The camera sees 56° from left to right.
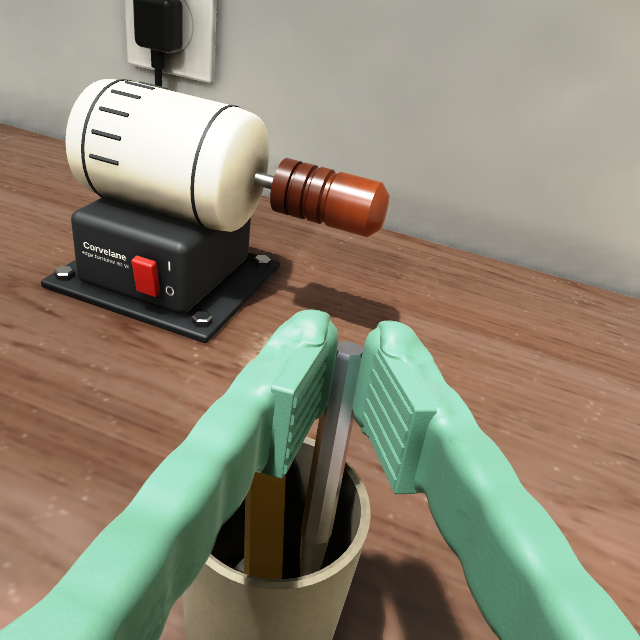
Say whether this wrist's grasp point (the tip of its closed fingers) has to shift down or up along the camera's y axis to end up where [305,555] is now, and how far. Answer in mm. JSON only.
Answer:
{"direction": "down", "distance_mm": 66}

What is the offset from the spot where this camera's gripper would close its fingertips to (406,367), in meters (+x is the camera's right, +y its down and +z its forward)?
(0.015, -0.001, -0.024)

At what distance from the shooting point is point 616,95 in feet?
1.369

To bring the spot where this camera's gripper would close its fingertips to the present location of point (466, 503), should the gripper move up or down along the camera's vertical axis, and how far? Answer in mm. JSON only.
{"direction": "down", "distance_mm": 24}

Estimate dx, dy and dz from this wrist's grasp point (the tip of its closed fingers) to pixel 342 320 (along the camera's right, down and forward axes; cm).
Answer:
(0.7, -1.3, 21.9)

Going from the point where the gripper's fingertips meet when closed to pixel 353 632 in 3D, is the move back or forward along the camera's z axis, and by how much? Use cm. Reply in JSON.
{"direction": "forward", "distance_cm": 4.7}

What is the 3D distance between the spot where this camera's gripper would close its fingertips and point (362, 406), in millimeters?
14

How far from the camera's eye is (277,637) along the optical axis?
0.585ft

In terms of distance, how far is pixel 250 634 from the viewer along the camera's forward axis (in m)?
0.177

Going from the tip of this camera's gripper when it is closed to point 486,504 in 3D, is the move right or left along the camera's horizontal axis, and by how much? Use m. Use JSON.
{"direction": "right", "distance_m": 0.024}

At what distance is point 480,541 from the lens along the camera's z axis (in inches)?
4.45

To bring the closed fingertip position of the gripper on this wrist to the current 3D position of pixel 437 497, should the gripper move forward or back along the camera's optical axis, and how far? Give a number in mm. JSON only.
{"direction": "back", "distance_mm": 45}

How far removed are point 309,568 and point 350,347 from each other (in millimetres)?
82

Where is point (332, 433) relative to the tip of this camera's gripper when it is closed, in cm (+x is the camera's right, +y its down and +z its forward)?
(-0.4, 2.1, 0.1)

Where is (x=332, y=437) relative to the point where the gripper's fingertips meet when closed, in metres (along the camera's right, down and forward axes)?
(-0.004, 0.022, 0.002)

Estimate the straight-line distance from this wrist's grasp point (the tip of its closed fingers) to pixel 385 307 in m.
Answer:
0.244

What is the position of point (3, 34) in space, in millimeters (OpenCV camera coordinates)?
(-302, -272, 568)

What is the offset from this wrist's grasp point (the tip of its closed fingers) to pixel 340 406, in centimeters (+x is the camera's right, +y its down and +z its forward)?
(-0.2, 1.2, -0.3)
